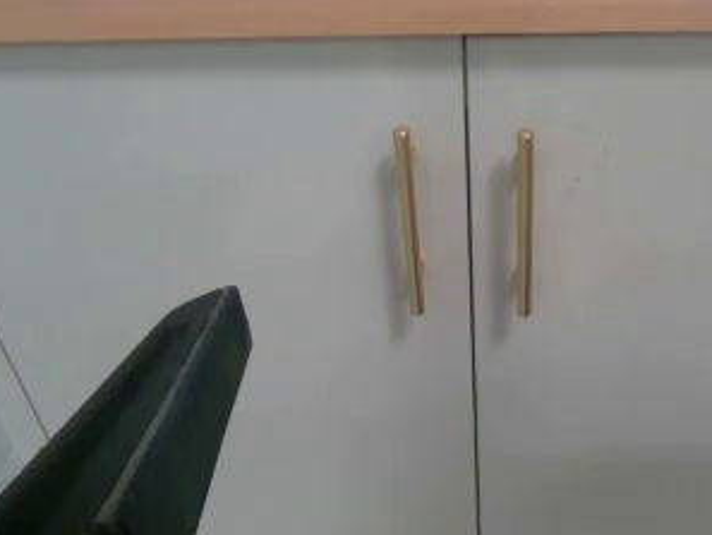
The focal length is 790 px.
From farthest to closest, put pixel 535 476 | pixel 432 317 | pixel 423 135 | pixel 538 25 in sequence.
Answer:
1. pixel 535 476
2. pixel 432 317
3. pixel 423 135
4. pixel 538 25

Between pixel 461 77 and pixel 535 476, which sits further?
pixel 535 476

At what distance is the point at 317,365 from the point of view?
0.675 m

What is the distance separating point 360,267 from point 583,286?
0.575 feet

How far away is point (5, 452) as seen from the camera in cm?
77.7

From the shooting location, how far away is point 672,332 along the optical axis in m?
0.601

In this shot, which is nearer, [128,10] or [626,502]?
[128,10]

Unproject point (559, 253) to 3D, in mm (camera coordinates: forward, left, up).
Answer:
(579, -155, 11)

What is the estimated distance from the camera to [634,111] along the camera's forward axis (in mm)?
512

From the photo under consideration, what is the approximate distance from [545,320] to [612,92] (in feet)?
0.633

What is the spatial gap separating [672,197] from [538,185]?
0.098 meters

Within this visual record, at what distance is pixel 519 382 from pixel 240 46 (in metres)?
0.342

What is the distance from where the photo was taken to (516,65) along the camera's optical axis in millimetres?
510

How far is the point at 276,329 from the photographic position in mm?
660

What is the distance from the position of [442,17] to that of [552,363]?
0.297 meters

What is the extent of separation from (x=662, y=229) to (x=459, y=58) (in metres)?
0.195

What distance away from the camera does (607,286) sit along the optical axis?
589mm

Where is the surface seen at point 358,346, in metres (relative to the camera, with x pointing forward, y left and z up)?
(0.657, -0.003, -0.068)

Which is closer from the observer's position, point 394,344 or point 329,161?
point 329,161

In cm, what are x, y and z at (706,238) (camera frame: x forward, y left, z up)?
(55.3, -26.1, 2.3)

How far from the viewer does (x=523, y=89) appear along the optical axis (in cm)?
51.7

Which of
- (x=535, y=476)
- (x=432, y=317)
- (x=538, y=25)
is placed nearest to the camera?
(x=538, y=25)

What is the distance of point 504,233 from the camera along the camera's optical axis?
1.897ft
